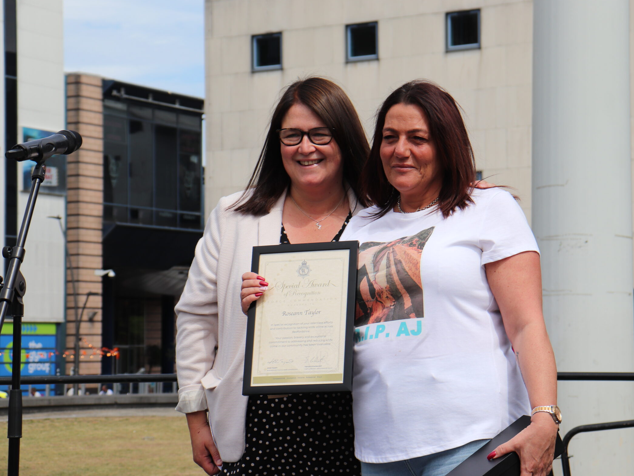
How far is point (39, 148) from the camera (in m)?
3.557
